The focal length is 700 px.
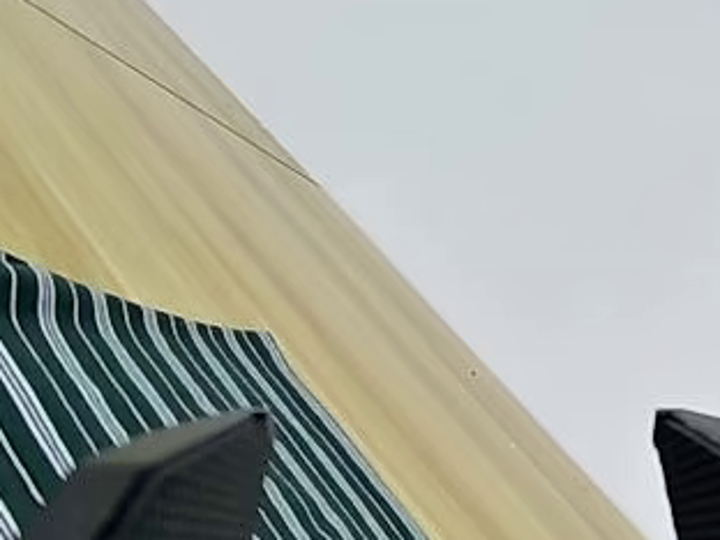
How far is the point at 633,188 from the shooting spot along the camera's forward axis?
0.702 metres

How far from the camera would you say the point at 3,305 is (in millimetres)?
295

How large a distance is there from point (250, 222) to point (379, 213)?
0.702 feet

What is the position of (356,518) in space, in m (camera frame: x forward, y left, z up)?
(0.379, 0.002, -0.139)

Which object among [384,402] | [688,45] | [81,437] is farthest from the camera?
[688,45]

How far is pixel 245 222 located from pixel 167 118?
13.9 cm

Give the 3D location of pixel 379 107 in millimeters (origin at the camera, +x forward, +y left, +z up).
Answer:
(817, -23, 178)

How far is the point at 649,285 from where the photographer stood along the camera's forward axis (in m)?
0.684

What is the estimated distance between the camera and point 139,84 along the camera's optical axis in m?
0.699

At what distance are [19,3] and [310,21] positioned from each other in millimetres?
329

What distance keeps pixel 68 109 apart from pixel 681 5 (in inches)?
22.13

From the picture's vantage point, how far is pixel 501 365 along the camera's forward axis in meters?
0.735

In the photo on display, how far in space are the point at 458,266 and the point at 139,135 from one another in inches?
13.54

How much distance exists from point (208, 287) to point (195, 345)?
7.7 centimetres

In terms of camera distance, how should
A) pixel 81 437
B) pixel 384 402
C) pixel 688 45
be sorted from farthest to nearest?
1. pixel 688 45
2. pixel 384 402
3. pixel 81 437

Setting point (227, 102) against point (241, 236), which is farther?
point (227, 102)

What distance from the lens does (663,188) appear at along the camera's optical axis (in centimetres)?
69.1

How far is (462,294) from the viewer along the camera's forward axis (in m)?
0.758

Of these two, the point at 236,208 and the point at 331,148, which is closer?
the point at 236,208

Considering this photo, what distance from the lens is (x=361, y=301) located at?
66.7 centimetres

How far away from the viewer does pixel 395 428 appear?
0.504 m

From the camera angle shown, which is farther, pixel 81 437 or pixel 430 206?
pixel 430 206

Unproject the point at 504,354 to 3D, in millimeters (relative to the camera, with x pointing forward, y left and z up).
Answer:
(733, -154, -89)
